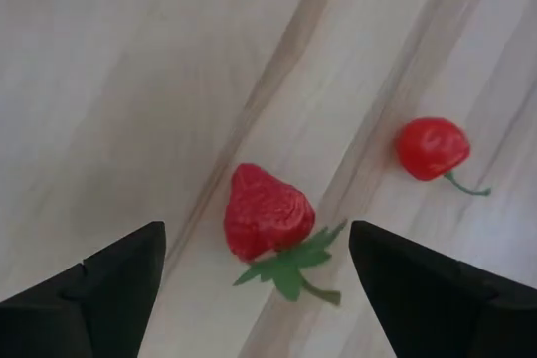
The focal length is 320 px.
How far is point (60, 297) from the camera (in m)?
0.059
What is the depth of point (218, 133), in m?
0.121
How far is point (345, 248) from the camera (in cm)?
14.1
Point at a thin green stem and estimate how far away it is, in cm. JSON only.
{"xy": [483, 193], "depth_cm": 15.4}
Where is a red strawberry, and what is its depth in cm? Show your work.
Location: (269, 214)
Endpoints: (239, 259), (283, 183)
Span in the image = √((283 - 239)² + (259 - 183)²) = 88 px
Physical span ≈ 3.0 cm
Distance from the camera = focal length × physical span / span in the image = 320 × 3.0 / 88 = 10.9 cm
